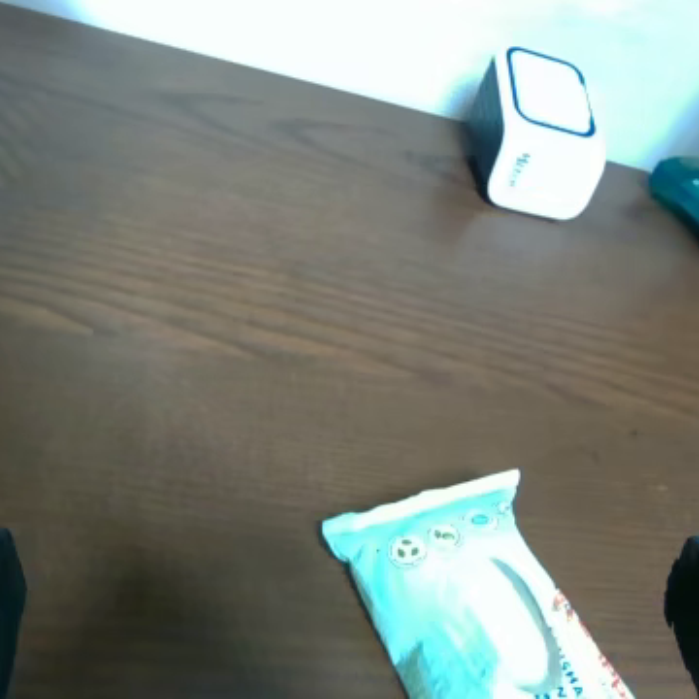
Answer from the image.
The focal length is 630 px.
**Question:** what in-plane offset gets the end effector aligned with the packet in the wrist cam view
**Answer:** 1.6 inches right, 4.0 inches down

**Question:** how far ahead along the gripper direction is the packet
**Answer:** about 2.9 inches

